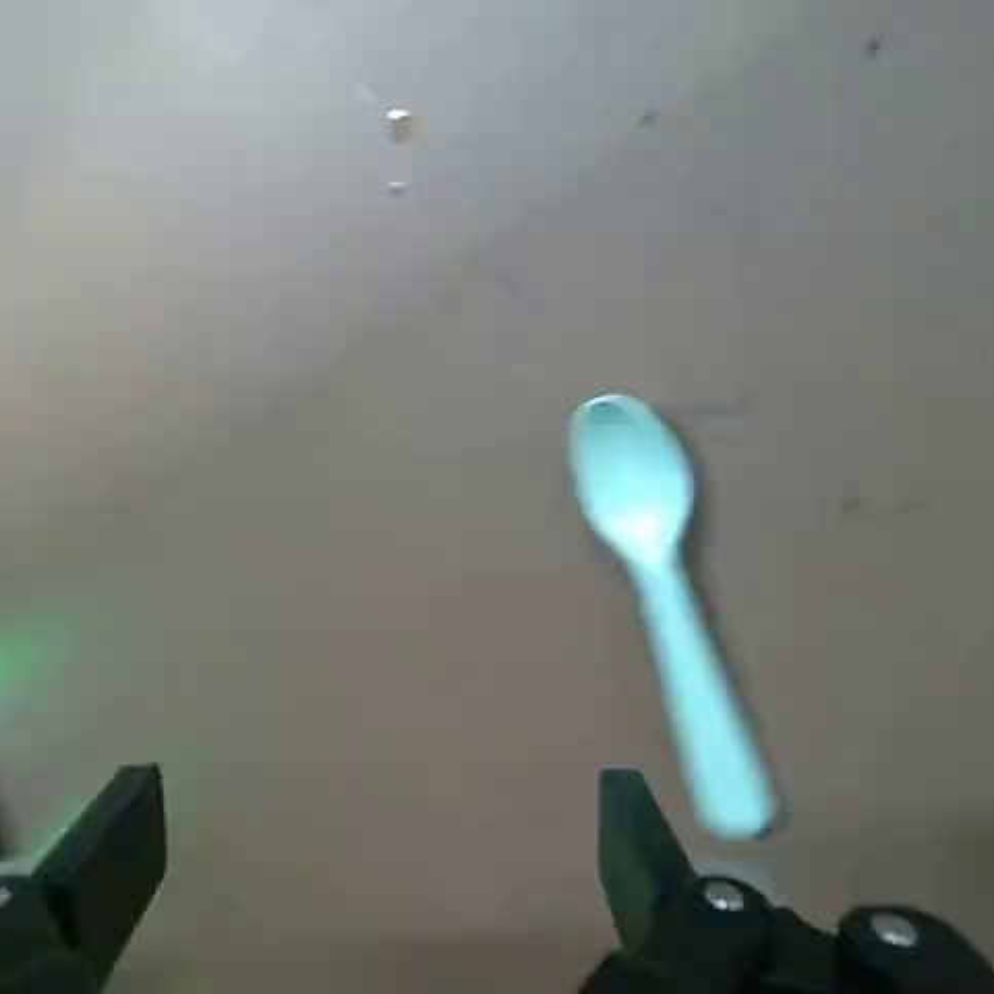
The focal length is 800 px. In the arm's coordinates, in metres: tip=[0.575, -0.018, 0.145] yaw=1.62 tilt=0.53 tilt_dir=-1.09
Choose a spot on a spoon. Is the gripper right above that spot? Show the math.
Spoon: at (665, 599)
Going straight down, the gripper lands at: (601, 540)
Gap right in the image ≈ 0.024 m
Gap up in the image ≈ -0.015 m
Image right, in the arm's axes = (cos(yaw), sin(yaw)) = (cos(1.62), sin(1.62)) = (-0.049, 0.999)
Image up, in the arm's axes = (-sin(yaw), cos(yaw)) = (-0.999, -0.049)
Move = gap right * image right + gap up * image up = 0.024 * (-0.049, 0.999) + (-0.015) * (-0.999, -0.049) = (0.014, 0.025) m
Target = tip + move = (0.575, -0.018) + (0.014, 0.025) = (0.589, 0.007) m
Distance to move = sqrt(0.014^2 + 0.025^2) = 0.029 m
Lined up (within 0.02 m)? 0.029 >= 0.02, so no
